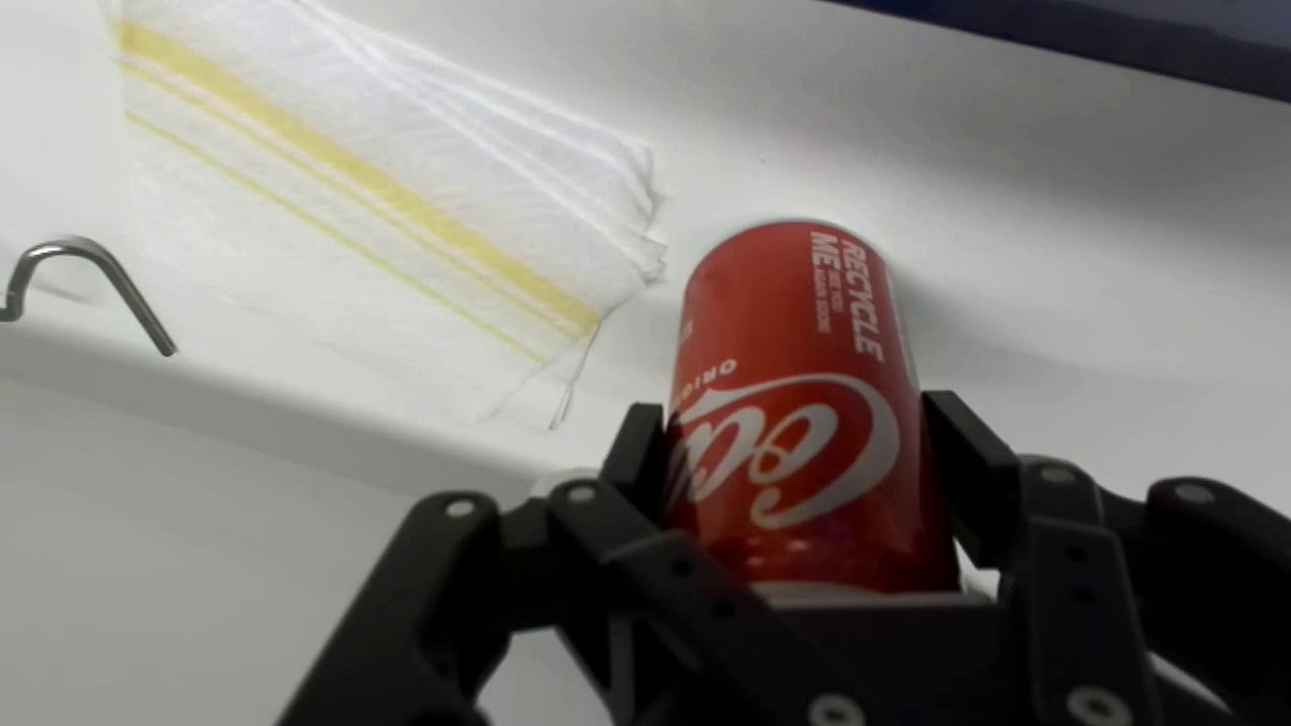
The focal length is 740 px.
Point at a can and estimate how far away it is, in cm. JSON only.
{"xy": [792, 393], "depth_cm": 14.2}
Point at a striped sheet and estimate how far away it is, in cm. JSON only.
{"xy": [353, 217], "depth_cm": 22.8}
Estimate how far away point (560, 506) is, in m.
0.12
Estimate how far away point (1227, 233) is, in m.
0.16
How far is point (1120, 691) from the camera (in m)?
0.07
